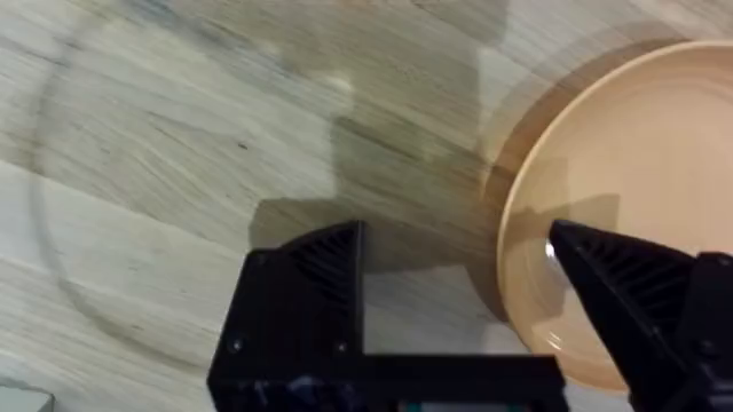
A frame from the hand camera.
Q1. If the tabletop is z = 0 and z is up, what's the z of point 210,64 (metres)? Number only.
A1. 0.000

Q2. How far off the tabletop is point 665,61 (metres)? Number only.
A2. 0.015

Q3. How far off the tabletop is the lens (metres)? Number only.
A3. 0.198

